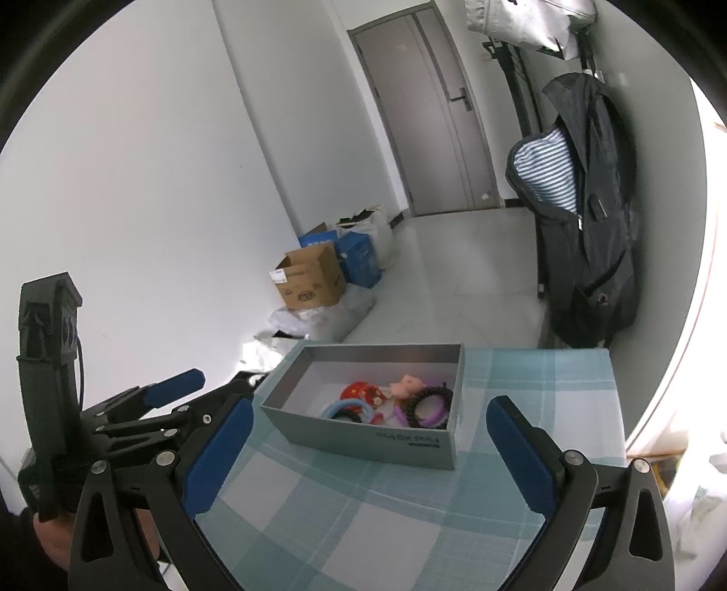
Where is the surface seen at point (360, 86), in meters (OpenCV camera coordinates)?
(-0.087, -2.020, 1.863)

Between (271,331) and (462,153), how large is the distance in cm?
202.8

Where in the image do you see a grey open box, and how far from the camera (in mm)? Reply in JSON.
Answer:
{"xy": [363, 438], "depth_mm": 212}

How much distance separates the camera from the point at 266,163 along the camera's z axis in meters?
1.166

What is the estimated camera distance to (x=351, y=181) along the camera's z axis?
182.4cm

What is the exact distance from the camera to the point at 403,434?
0.624 ft

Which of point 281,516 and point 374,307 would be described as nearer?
point 281,516

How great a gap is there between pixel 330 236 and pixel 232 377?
0.786 meters

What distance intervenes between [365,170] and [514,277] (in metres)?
1.428

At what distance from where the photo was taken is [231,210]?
1.047 meters

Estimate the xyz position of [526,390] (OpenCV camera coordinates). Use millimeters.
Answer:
(155, 74, 242)

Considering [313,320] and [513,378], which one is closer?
[513,378]

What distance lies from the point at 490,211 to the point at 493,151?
52.5 centimetres

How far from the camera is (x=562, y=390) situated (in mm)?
222

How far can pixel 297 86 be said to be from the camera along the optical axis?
4.221 feet

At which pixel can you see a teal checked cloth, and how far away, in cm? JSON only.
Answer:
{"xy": [409, 523], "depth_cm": 17.4}

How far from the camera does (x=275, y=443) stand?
283 mm

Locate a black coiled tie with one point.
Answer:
[427, 399]

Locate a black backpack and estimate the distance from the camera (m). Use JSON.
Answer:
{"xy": [585, 218], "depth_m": 0.303}

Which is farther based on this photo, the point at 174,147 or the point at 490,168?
the point at 490,168

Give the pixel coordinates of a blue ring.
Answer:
(346, 403)

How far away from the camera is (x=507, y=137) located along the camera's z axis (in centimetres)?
170.3
